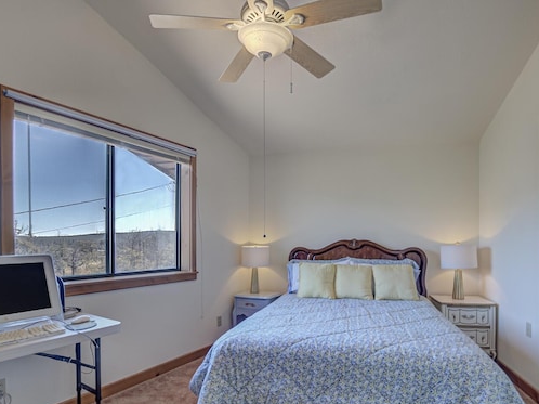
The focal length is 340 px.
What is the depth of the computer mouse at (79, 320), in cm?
213.7
